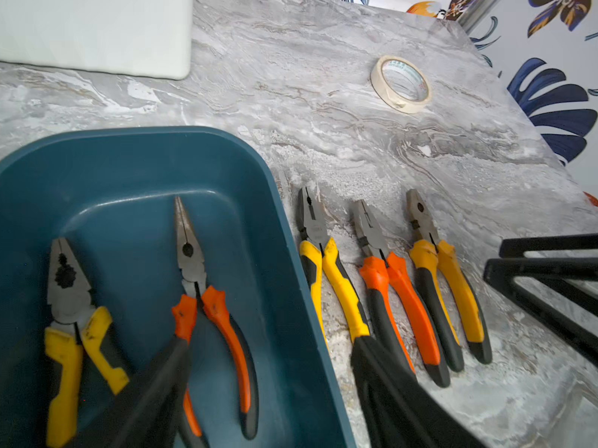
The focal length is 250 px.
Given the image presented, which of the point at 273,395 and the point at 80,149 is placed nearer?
the point at 80,149

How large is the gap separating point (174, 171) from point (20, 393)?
0.148 m

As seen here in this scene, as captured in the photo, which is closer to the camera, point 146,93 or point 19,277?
point 19,277

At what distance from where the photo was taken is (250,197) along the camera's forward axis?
0.197m

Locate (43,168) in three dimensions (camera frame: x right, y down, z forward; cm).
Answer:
(-15.2, -3.0, 13.1)

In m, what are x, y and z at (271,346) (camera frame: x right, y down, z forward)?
(-0.022, 0.085, 0.191)

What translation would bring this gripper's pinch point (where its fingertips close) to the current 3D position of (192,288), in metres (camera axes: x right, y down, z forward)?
(-0.066, -0.002, 0.077)

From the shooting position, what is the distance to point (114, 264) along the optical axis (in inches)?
6.74

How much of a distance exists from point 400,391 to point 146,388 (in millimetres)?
65

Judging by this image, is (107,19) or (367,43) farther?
(367,43)

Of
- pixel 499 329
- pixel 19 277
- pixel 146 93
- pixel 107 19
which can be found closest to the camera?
pixel 19 277

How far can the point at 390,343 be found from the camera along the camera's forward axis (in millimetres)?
216

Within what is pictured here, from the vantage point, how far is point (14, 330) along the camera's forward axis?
4.74 inches

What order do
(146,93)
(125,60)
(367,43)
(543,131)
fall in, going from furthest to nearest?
(543,131) → (367,43) → (146,93) → (125,60)

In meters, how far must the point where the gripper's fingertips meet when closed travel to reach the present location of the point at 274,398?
0.110

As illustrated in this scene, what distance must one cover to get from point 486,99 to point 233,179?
19.59 inches

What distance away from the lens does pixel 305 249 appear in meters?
0.224

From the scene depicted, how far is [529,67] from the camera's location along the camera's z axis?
0.535m

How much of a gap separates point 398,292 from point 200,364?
179 millimetres

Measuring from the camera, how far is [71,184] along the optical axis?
153mm

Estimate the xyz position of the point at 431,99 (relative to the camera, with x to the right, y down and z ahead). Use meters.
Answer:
(0.205, -0.184, 0.411)

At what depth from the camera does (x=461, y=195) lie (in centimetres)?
34.7

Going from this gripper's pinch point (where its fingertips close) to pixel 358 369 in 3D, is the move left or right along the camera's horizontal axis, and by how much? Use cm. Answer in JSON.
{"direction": "right", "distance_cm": 3.1}

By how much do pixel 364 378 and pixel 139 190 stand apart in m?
0.195

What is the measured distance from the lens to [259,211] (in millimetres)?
188

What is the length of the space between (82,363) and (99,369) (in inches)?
0.79

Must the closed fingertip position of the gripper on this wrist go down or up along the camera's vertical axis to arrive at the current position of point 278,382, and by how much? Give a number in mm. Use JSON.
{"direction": "down", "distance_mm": 61}
